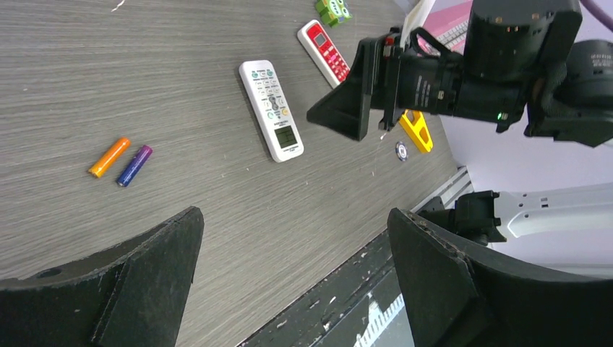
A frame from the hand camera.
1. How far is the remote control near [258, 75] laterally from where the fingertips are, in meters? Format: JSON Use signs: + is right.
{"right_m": -0.056}
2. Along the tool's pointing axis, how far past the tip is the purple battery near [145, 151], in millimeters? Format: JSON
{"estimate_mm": 125}
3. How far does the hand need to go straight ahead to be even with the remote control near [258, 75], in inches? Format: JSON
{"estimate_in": 10.4}
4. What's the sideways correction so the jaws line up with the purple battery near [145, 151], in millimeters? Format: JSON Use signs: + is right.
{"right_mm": -149}
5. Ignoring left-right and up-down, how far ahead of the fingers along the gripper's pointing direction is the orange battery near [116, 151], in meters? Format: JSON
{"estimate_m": 0.113}
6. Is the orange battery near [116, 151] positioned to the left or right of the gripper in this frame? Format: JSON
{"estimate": "left"}
